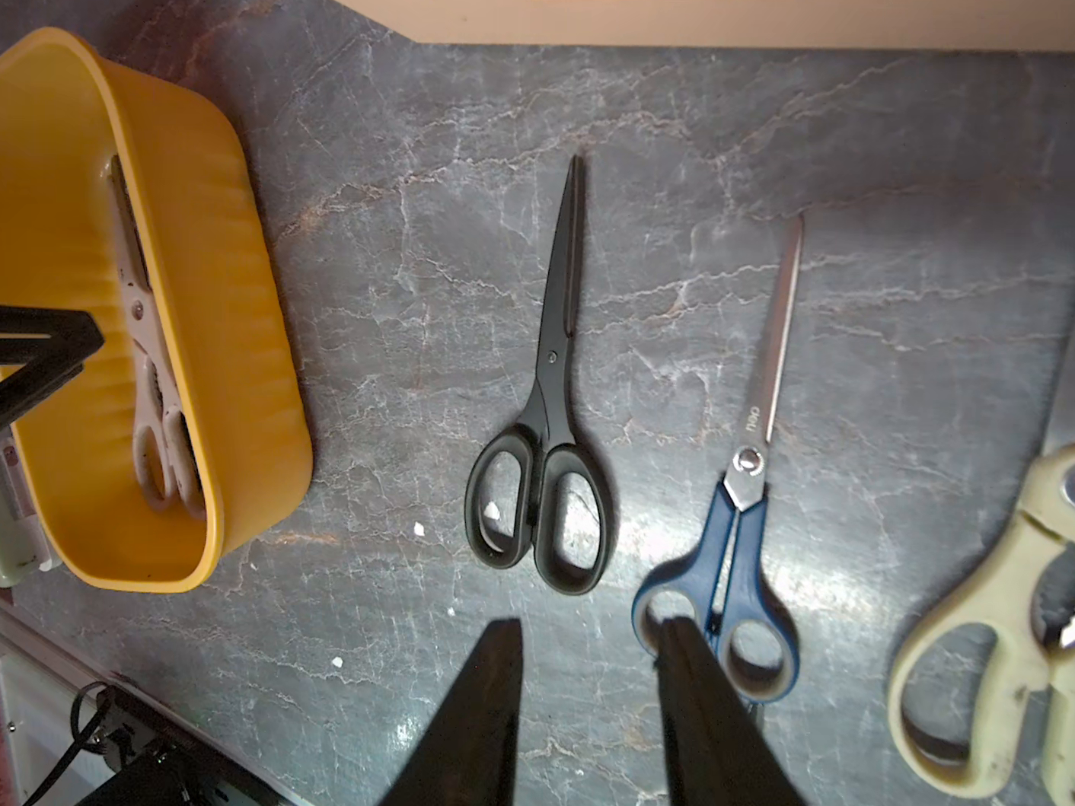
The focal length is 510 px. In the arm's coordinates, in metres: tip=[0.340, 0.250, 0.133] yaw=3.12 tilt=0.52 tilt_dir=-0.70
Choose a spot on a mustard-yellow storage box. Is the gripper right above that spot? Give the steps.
Mustard-yellow storage box: at (55, 109)
Spot straight below the gripper: (708, 454)
Error right in the image ~ -0.336 m
Error up in the image ~ 0.145 m
Image right, in the arm's axes = (cos(yaw), sin(yaw)) = (cos(3.12), sin(3.12)) = (-1.000, 0.022)
Image up, in the arm's axes = (-sin(yaw), cos(yaw)) = (-0.022, -1.000)
Move = error right * image right + error up * image up = -0.336 * (-1.000, 0.022) + 0.145 * (-0.022, -1.000) = (0.333, -0.152) m
Goal = tip + move = (0.340, 0.250) + (0.333, -0.152) = (0.673, 0.098) m
Length of the move = sqrt(0.333**2 + (-0.152)**2) = 0.366 m
Lined up (within 0.02 m)? 0.366 >= 0.02, so no
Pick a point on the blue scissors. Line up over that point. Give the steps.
Blue scissors: at (761, 680)
Spot straight below the gripper: (708, 454)
Error right in the image ~ 0.024 m
Error up in the image ~ -0.085 m
Image right, in the arm's axes = (cos(yaw), sin(yaw)) = (cos(3.12), sin(3.12)) = (-1.000, 0.022)
Image up, in the arm's axes = (-sin(yaw), cos(yaw)) = (-0.022, -1.000)
Move = error right * image right + error up * image up = 0.024 * (-1.000, 0.022) + (-0.085) * (-0.022, -1.000) = (-0.022, 0.086) m
Goal = tip + move = (0.340, 0.250) + (-0.022, 0.086) = (0.318, 0.336) m
Length of the move = sqrt((-0.022)**2 + 0.086**2) = 0.089 m
Lined up already (within 0.02 m)? 0.089 >= 0.02, so no
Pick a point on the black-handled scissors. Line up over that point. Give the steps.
Black-handled scissors: at (543, 445)
Spot straight below the gripper: (708, 454)
Error right in the image ~ -0.071 m
Error up in the image ~ -0.004 m
Image right, in the arm's axes = (cos(yaw), sin(yaw)) = (cos(3.12), sin(3.12)) = (-1.000, 0.022)
Image up, in the arm's axes = (-sin(yaw), cos(yaw)) = (-0.022, -1.000)
Move = error right * image right + error up * image up = -0.071 * (-1.000, 0.022) + (-0.004) * (-0.022, -1.000) = (0.071, 0.002) m
Goal = tip + move = (0.340, 0.250) + (0.071, 0.002) = (0.411, 0.252) m
Length of the move = sqrt(0.071**2 + 0.002**2) = 0.071 m
Lined up already (within 0.02 m)? 0.071 >= 0.02, so no
